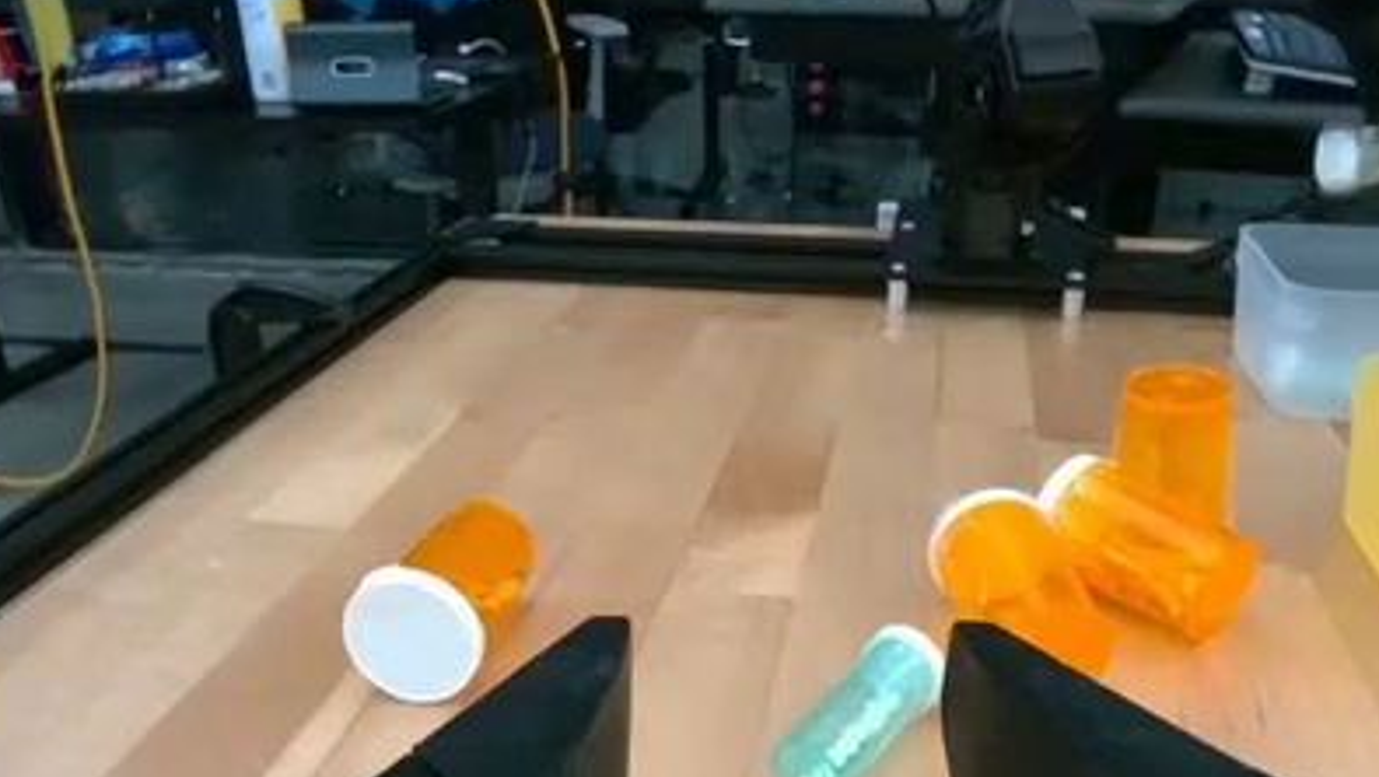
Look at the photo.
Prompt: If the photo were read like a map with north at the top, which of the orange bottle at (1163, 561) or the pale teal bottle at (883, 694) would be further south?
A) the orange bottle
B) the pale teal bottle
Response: B)

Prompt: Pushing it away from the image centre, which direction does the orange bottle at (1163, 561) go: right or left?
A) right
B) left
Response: A)

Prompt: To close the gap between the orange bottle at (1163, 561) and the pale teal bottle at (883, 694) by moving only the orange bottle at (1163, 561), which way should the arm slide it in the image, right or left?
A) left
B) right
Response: A)

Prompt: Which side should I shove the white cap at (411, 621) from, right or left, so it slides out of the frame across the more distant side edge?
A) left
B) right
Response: A)

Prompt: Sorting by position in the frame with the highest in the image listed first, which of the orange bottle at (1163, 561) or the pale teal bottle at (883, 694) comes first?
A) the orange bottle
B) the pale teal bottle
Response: A)

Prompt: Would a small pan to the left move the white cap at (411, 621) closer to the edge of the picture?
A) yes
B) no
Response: B)

